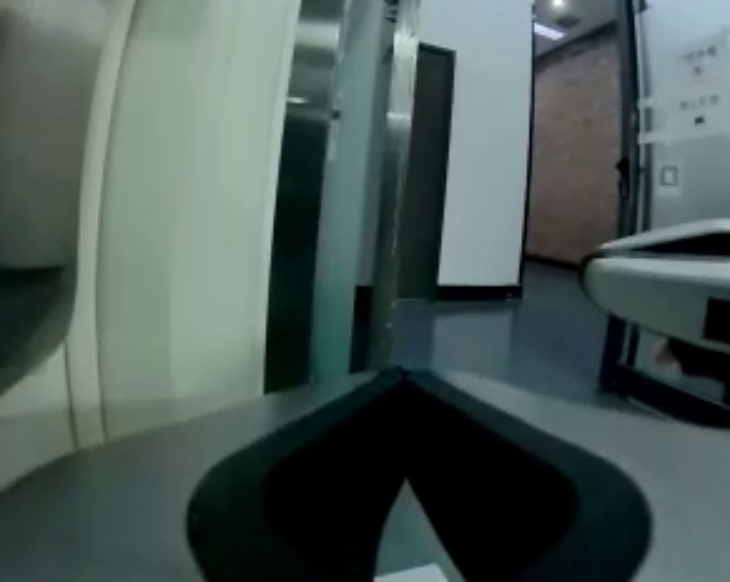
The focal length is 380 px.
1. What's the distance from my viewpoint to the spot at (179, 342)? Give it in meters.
Roughly 0.121 meters
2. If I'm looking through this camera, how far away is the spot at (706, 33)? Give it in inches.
Roughly 40.2 inches
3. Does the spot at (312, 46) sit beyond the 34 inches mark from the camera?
No
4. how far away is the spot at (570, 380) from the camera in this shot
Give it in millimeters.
Roughly 1961 millimeters
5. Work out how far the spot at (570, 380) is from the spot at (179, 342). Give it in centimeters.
Roughly 223.3 centimeters
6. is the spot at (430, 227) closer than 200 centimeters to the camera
No
